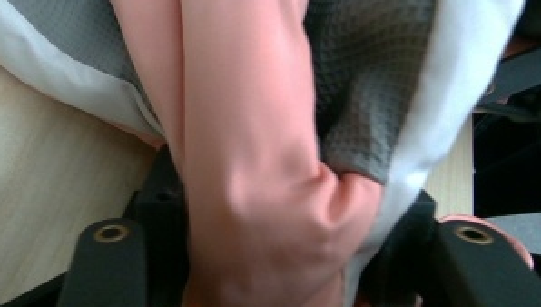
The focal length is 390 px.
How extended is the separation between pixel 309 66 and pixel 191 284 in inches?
1.84

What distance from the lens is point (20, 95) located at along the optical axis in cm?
9.2

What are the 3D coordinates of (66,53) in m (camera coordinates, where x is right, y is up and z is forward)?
(-0.041, 0.020, 0.074)

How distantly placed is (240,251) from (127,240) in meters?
0.019

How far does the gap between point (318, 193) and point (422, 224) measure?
0.95 inches

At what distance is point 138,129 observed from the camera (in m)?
0.093

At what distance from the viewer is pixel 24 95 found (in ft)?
0.302

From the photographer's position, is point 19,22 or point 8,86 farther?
point 8,86

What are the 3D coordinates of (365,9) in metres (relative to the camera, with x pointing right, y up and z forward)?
(0.016, 0.024, 0.066)

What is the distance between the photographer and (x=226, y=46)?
0.059m

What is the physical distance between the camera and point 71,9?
0.254ft

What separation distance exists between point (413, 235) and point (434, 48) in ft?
0.116

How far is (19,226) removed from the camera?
0.280ft

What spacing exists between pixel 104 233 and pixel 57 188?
0.036 meters

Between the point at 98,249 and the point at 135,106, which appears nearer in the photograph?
the point at 98,249

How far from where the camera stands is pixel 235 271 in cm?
6.9

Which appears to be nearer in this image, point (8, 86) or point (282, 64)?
point (282, 64)

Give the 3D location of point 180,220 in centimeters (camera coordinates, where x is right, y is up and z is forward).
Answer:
(-1.7, -1.2, 7.2)

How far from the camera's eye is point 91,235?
0.214 feet

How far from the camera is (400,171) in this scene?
6.8 centimetres

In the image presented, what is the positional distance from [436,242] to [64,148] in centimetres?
8.7
